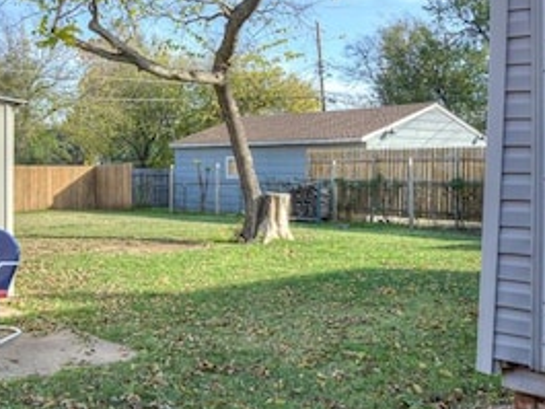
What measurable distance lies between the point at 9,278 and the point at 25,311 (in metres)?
0.90

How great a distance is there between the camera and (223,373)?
4.79 m

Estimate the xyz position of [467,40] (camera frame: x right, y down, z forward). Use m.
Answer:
(7.62, -6.57, 29.76)

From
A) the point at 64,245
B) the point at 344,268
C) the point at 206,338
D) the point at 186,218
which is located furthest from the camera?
the point at 186,218

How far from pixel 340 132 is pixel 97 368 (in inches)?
642

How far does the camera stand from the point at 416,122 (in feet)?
70.6

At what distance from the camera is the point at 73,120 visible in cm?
2744

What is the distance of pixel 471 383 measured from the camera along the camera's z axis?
4593 millimetres

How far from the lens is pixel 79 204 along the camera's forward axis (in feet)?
76.9

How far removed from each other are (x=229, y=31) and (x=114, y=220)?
7592 mm

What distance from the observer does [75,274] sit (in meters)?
9.18

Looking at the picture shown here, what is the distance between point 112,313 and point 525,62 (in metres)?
4.72

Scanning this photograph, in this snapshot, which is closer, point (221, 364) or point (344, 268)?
point (221, 364)

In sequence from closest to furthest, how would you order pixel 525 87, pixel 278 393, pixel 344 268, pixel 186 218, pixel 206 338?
pixel 525 87 → pixel 278 393 → pixel 206 338 → pixel 344 268 → pixel 186 218

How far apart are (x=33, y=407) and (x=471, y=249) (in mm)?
9225

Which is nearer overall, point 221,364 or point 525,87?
point 525,87

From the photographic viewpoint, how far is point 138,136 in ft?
93.2

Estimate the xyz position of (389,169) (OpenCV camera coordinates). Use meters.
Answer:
(2.72, -0.85, 17.77)

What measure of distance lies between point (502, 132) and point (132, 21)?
10.1m

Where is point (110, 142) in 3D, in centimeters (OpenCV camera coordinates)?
(-644, -243, 2796)

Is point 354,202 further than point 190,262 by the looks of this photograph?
Yes

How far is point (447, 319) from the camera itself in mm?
6528

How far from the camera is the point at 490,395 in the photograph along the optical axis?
4.36 m
